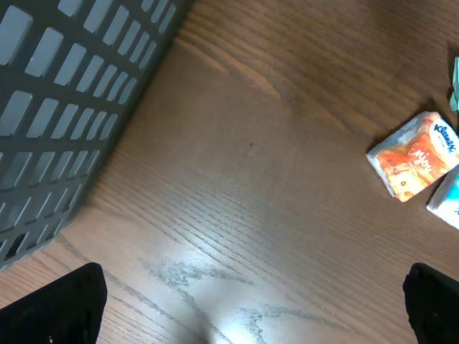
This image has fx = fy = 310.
Suppose two copies of the orange packet near 420,152 slid sideways at the same speed in opposite directions. Which way, right or left, is the one that exits the photo last going?
left

If you had to point to where the orange packet near 420,152 isn't, would you point right or left of centre?
left

